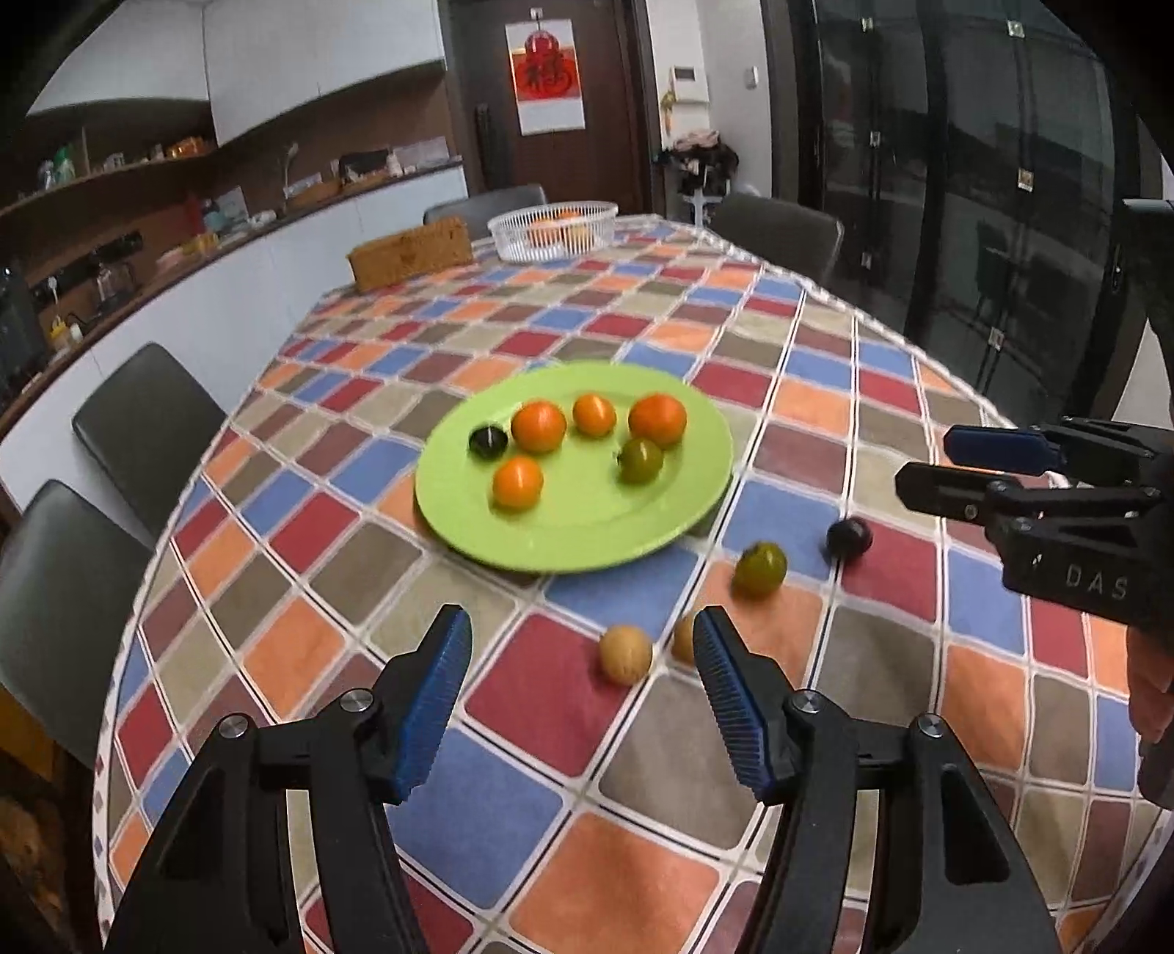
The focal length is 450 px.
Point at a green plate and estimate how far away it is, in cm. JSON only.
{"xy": [588, 521], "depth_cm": 27.5}
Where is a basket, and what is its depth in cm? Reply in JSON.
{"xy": [560, 230], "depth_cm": 71.6}
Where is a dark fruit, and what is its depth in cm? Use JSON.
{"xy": [850, 538], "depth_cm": 22.6}
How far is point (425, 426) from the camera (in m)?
0.383
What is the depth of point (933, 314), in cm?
104.7
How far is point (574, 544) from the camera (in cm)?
25.1
